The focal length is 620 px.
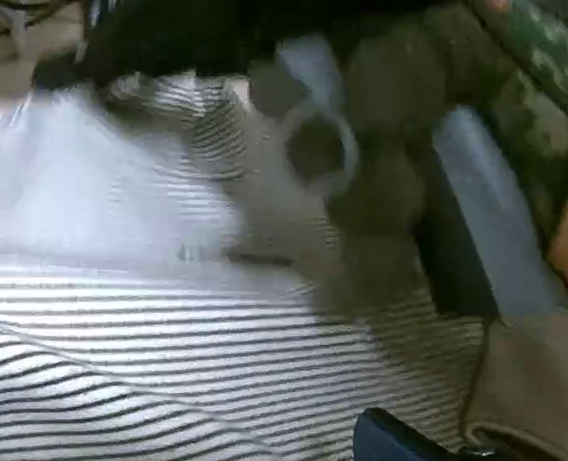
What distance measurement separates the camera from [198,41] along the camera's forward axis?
20.4cm

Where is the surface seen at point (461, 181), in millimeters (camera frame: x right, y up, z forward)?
(53, 15, 177)

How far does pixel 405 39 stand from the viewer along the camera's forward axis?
17.5 cm

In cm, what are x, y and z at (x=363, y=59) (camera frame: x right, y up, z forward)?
(2.5, 5.2, 18.3)

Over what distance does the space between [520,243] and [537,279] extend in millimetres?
13

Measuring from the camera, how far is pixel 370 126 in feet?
0.603

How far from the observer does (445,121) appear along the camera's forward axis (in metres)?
0.177

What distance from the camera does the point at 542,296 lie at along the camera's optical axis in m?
0.177

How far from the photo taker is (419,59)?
17.4 cm

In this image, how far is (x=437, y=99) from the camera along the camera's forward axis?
0.175 m

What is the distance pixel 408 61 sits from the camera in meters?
0.175

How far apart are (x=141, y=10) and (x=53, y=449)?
0.138 meters

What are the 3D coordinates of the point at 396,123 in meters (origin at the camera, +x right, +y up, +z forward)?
(0.034, 0.032, 0.180)

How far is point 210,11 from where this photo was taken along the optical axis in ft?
0.617
